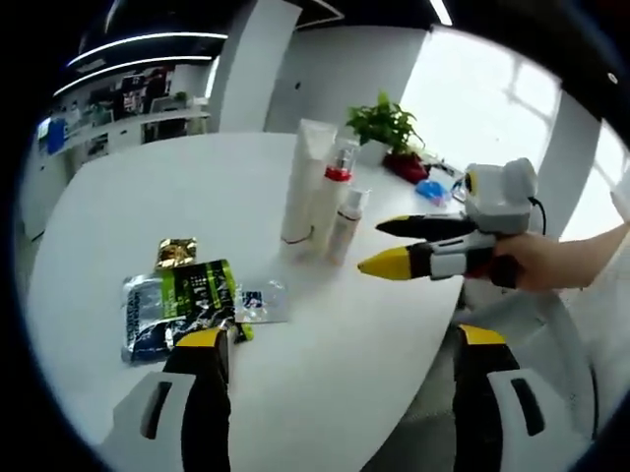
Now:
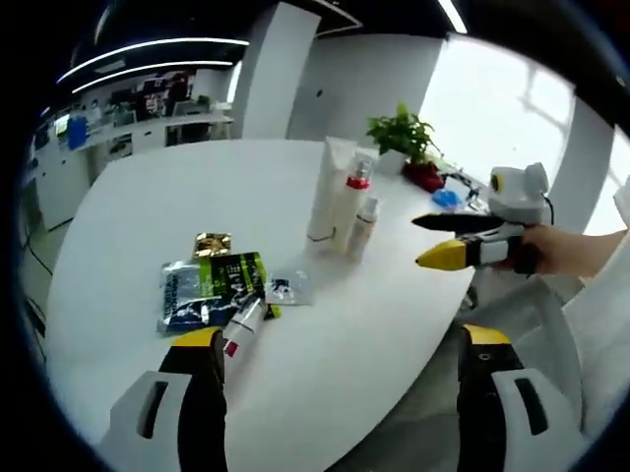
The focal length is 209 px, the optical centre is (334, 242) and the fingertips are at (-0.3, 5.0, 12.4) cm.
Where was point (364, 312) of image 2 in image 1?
[350, 324]
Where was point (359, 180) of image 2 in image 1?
[340, 170]
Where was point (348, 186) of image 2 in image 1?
[327, 178]
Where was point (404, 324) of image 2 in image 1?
[395, 334]
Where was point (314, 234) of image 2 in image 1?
[289, 235]
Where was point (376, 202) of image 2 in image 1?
[360, 195]
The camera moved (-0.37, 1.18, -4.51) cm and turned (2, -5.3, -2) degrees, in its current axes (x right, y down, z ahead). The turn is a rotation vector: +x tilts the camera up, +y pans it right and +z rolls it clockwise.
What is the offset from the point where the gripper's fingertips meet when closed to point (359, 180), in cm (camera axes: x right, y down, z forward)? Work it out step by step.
In image 1: (340, 170)
Lens distortion: small
Corrected for the turn = (340, 170) rotated by (-2, 5.3, 2) degrees = (362, 178)
Disparity in x = 362 - 359 = 3 px, too small to triangulate
Depth by eye ≈ 30.5 cm
Right of the camera ≈ 3.8 cm
Down from the camera ≈ -9.4 cm
Offset = (right, down, depth) - fingertips = (3.8, -9.4, 30.5) - (-0.3, 5.0, 12.4) = (4.1, -14.4, 18.1) cm
If I closed now, would that point be between the fingertips? no
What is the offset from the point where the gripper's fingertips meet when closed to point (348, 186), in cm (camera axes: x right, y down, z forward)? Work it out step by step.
In image 1: (327, 178)
Lens distortion: small
Corrected for the turn = (327, 178) rotated by (-2, 5.3, 2) degrees = (348, 186)
Disparity in x = 348 - 348 = 0 px, too small to triangulate
Depth by eye ≈ 30.4 cm
Right of the camera ≈ 2.1 cm
Down from the camera ≈ -8.4 cm
Offset = (right, down, depth) - fingertips = (2.1, -8.4, 30.4) - (-0.3, 5.0, 12.4) = (2.4, -13.4, 18.0) cm
If I closed now, would that point be between the fingertips? no
